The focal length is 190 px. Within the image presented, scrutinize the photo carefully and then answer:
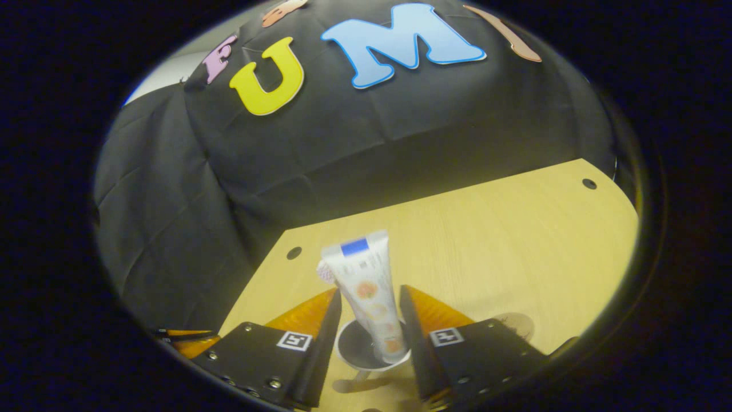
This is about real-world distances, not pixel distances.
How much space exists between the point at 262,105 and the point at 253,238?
68.0 centimetres

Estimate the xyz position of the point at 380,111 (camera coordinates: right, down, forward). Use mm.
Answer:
(45, -291, 360)

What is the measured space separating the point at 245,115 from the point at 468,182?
0.72 meters

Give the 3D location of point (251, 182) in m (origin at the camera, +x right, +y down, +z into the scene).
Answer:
(-0.427, -0.185, 0.634)

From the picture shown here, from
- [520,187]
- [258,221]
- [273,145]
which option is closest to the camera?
[520,187]

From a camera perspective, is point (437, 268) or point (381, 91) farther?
point (381, 91)

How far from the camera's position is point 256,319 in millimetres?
288

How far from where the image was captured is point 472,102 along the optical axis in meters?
0.27

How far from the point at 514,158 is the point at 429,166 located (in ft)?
0.77

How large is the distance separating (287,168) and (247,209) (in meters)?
0.38

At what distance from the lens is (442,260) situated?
0.26 m

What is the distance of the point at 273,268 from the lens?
44.1cm

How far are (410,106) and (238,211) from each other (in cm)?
83.0

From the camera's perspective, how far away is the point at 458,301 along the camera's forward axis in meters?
0.19

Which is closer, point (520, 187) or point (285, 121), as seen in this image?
point (520, 187)

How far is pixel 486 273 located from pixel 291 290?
1.116 ft

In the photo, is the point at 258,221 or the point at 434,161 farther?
the point at 258,221

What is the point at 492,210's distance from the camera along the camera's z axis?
30.4 cm

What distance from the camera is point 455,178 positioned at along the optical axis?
0.41m

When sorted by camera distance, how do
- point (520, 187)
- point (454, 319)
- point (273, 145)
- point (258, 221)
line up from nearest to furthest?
point (454, 319), point (520, 187), point (273, 145), point (258, 221)

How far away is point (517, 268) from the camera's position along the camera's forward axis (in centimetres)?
18.2

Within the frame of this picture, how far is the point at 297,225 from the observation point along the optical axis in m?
0.71

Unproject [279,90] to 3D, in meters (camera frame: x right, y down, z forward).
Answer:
(-0.228, -0.424, 0.364)
